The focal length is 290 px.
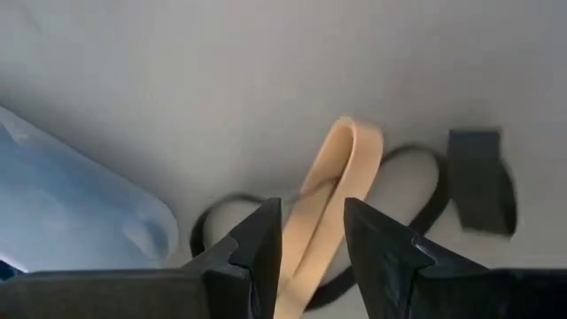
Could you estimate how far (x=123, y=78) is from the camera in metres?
0.157

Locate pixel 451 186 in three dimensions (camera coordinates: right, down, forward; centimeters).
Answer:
(8.0, 1.2, 13.8)

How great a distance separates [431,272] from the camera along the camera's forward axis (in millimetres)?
56

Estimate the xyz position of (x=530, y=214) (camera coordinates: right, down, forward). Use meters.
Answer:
(0.128, 0.028, 0.149)

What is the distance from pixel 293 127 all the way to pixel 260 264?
0.096 m

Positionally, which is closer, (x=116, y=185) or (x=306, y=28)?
(x=306, y=28)

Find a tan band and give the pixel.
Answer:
(332,191)

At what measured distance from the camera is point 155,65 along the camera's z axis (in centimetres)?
15.3

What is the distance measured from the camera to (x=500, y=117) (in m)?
0.140

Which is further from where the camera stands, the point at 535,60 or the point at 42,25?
the point at 42,25

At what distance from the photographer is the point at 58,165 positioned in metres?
0.163

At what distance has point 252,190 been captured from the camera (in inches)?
6.44

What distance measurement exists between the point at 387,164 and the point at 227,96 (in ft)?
0.303

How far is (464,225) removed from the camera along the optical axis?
0.148 meters

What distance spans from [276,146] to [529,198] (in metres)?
0.134

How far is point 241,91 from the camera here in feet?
0.497

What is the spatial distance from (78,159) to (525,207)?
0.822 feet

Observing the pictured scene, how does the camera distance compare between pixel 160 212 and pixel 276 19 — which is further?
pixel 160 212
